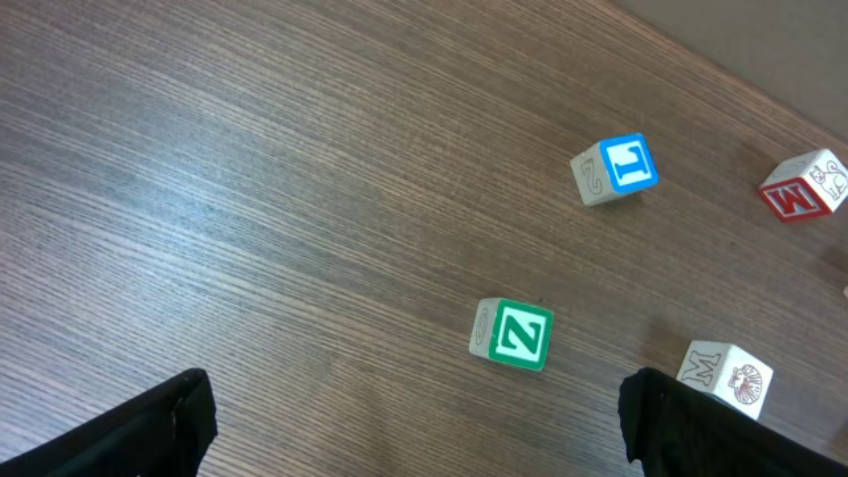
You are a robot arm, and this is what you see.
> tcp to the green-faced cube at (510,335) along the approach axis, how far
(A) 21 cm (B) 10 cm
B
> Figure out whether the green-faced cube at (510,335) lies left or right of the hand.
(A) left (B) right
B
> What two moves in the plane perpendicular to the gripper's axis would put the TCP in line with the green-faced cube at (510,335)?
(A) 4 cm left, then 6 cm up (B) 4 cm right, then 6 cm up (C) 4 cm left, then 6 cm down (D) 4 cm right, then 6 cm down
D
